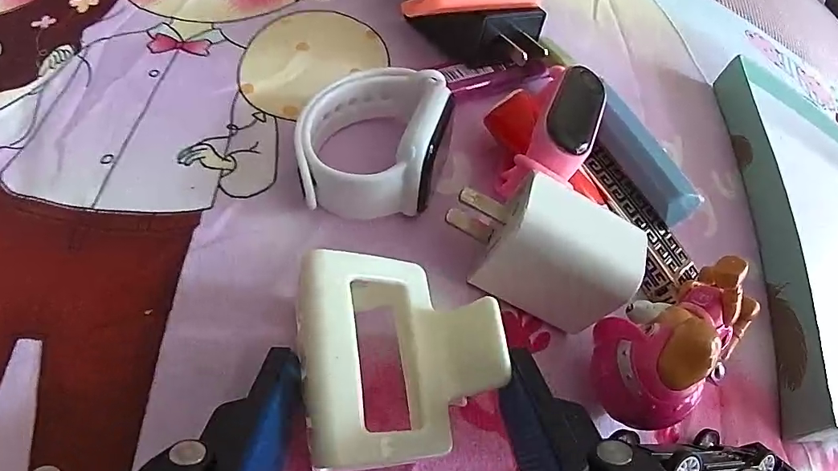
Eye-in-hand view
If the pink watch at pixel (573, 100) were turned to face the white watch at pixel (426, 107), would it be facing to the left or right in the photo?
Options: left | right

left

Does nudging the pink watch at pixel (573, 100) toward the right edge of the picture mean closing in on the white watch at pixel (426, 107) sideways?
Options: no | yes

no

